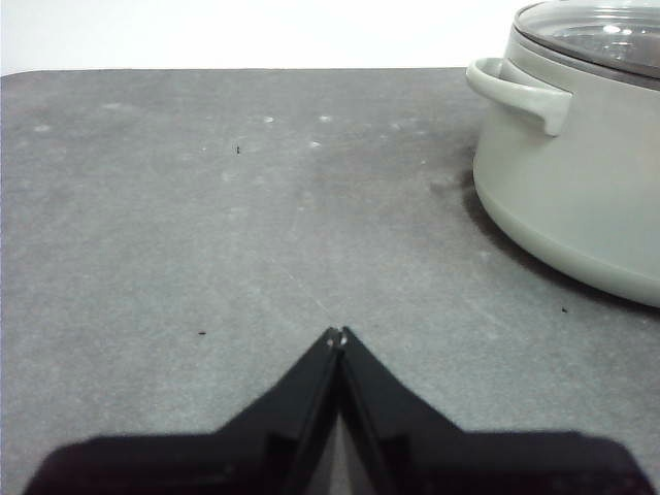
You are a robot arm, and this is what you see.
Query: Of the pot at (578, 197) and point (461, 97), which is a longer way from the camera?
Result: Point (461, 97).
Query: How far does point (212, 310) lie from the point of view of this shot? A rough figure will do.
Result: 11 in.
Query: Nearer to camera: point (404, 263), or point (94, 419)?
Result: Point (94, 419).
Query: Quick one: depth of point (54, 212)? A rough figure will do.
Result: 14 in.
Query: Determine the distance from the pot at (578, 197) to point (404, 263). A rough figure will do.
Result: 5 in.
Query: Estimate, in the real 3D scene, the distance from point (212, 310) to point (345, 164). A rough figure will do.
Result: 9 in.
